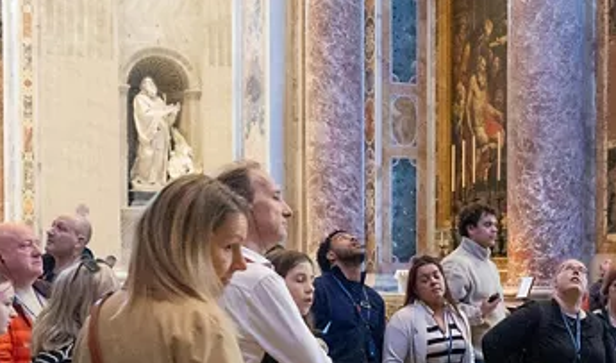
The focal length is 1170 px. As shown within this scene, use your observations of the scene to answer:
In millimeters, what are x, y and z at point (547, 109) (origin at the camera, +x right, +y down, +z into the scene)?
(2409, -716, 11829)

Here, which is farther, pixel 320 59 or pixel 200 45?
pixel 200 45

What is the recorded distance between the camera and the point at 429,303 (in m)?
6.52

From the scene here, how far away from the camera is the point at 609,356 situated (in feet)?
20.7

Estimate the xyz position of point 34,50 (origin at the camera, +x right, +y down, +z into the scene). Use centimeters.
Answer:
(-423, -201, 1848)

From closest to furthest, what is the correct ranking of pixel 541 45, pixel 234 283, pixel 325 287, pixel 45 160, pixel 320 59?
pixel 234 283, pixel 325 287, pixel 541 45, pixel 320 59, pixel 45 160

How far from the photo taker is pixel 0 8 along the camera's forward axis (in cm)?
2142

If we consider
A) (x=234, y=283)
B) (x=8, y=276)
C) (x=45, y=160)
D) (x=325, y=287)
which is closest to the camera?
(x=234, y=283)

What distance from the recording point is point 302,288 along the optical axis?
4608 mm

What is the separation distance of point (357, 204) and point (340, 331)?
9.23 meters

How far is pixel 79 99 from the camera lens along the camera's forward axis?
1858 centimetres

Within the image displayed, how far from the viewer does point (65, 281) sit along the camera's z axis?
3841 mm

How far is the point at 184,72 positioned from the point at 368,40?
449cm

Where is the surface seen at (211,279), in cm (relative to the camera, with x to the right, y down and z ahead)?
(-22, 23, 271)

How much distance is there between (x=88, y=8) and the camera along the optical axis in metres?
18.8

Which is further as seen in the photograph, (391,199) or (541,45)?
(391,199)

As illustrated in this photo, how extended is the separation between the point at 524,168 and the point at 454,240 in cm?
386

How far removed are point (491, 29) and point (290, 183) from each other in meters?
3.72

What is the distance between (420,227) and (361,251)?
983cm

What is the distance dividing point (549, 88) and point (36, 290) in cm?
709

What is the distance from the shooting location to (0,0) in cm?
2138

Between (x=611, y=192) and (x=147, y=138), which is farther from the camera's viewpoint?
(x=147, y=138)

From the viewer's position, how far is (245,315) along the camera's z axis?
3.56 metres
